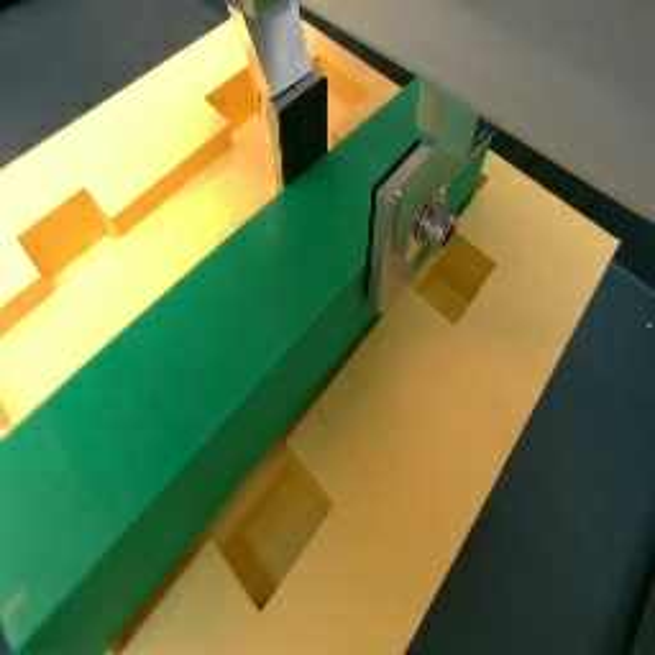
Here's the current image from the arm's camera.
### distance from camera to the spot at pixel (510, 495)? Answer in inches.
7.2 inches.

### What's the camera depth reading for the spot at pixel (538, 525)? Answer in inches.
7.0 inches.

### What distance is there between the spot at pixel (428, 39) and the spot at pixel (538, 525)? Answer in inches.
6.7 inches.

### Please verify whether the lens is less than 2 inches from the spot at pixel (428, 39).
Nope.

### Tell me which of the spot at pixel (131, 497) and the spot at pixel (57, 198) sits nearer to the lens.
The spot at pixel (131, 497).

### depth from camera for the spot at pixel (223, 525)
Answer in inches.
5.2 inches.

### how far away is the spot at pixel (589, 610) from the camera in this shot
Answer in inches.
6.5 inches.

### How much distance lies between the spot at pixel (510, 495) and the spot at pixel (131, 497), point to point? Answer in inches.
6.4 inches.

